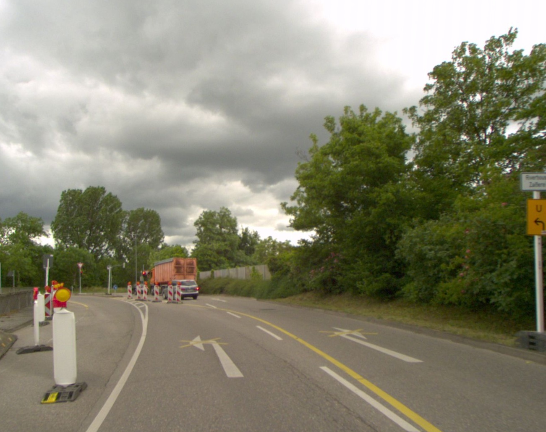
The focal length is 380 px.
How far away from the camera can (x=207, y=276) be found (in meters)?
42.8

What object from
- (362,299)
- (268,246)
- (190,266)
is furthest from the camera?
(190,266)

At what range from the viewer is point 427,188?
15.7 meters

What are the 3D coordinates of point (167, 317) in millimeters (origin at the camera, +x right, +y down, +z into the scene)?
(-4870, 4580, 16496)

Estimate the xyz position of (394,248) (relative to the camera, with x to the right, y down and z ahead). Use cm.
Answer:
(474, 136, 1590)

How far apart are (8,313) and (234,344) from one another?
14651 mm

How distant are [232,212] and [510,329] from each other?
5718 centimetres

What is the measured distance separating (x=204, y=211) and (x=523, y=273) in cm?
5926

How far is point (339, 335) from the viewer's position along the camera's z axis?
10.6 m

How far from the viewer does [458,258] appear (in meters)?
11.2

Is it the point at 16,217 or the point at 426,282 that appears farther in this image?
the point at 16,217

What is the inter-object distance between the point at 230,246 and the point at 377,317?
168 feet

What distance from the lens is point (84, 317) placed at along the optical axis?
17117 mm

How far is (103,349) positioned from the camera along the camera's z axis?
921cm

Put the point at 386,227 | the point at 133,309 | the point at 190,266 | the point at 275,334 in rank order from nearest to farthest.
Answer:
the point at 275,334 < the point at 386,227 < the point at 133,309 < the point at 190,266

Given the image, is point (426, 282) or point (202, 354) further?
point (426, 282)

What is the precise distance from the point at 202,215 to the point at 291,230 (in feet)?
155

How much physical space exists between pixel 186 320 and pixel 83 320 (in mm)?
5080

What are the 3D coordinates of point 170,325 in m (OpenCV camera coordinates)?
(-3.96, 4.12, 13.76)

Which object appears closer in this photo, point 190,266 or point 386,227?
point 386,227

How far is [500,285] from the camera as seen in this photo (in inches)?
317

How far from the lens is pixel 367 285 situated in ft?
53.7

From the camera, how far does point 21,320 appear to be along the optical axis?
47.6 feet
